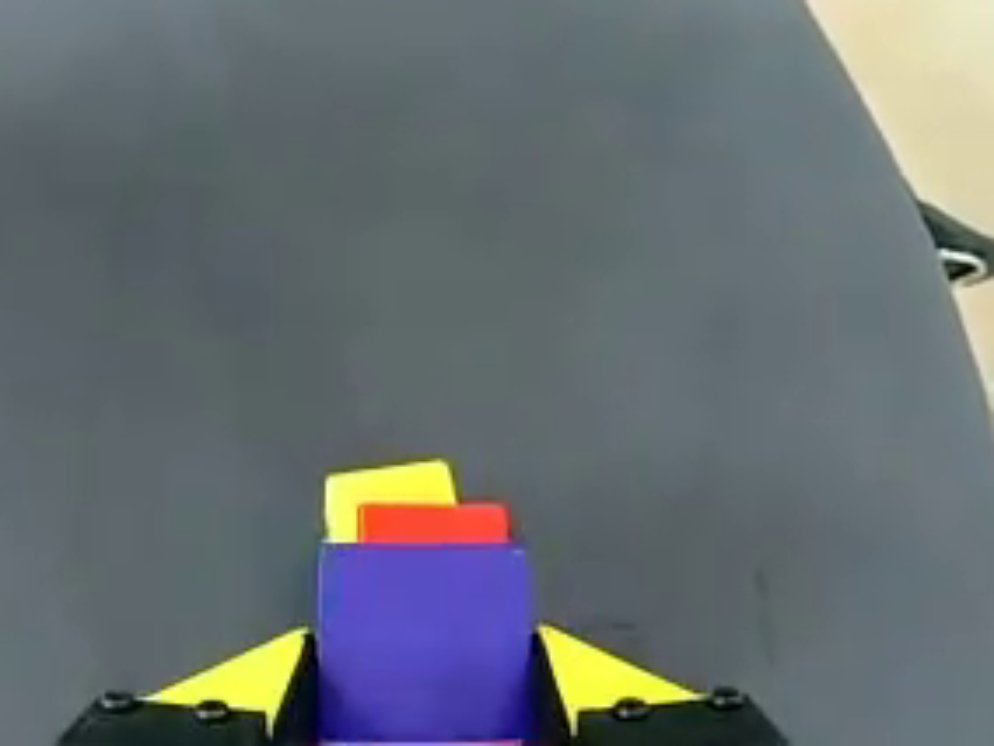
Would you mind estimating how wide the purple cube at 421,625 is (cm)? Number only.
4
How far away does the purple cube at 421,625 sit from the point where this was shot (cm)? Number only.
13
